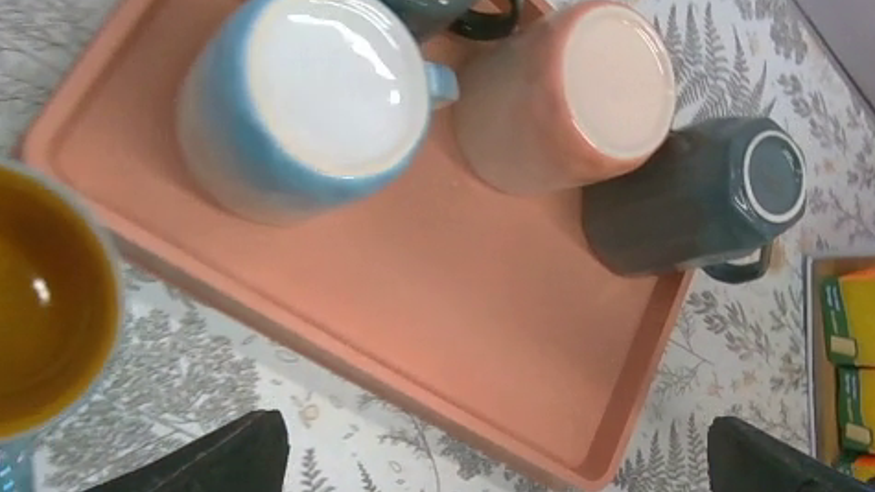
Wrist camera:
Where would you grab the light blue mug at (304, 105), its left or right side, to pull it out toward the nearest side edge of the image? Left
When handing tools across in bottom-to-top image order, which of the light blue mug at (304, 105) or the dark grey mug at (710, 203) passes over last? The light blue mug
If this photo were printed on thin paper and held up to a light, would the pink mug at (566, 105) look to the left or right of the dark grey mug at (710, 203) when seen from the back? Right
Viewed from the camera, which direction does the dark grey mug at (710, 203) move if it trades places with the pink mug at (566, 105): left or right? Left
